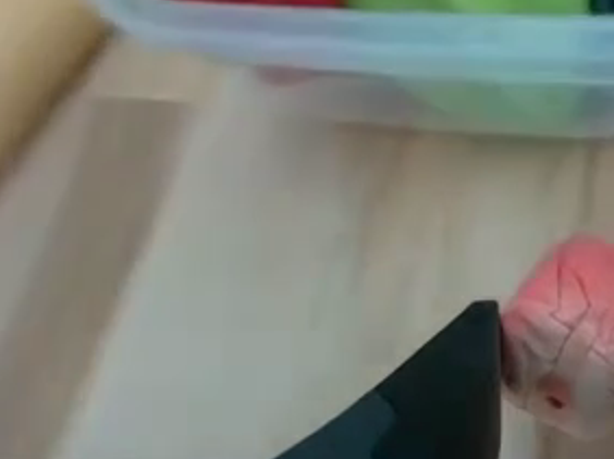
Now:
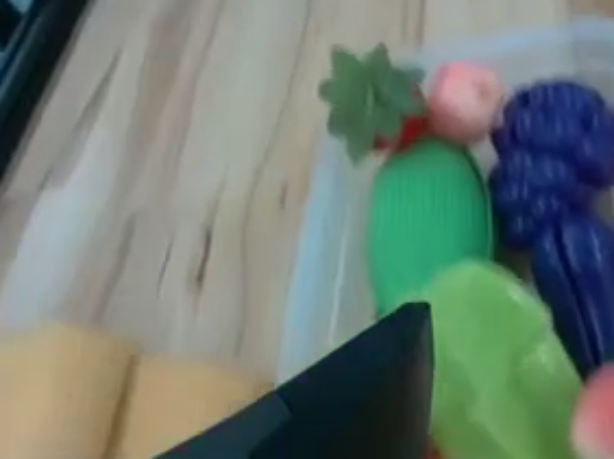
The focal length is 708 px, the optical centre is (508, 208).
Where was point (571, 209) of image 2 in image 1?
out of view
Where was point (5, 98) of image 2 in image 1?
out of view
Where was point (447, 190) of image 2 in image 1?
out of view
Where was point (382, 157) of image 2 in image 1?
out of view
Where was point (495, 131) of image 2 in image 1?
out of view
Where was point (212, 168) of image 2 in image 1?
out of view
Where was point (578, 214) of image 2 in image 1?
out of view
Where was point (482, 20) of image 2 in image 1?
out of view
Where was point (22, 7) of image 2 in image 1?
out of view
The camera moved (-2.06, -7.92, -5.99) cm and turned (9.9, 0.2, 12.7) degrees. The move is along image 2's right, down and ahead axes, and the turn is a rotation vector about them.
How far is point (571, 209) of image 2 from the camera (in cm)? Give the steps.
Match in image 1: out of view, so can't triangulate
Estimated depth: about 24.1 cm
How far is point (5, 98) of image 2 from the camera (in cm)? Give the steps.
Match in image 1: out of view, so can't triangulate
Estimated depth: about 40.7 cm
